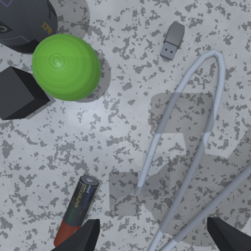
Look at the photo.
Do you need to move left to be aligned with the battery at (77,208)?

Yes.

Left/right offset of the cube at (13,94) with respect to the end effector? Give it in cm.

10.3 cm left.

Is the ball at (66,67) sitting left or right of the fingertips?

Left.

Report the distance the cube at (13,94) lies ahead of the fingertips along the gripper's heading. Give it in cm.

3.2 cm.

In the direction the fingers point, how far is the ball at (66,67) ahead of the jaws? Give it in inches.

0.6 in.

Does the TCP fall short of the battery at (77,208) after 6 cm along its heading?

No.

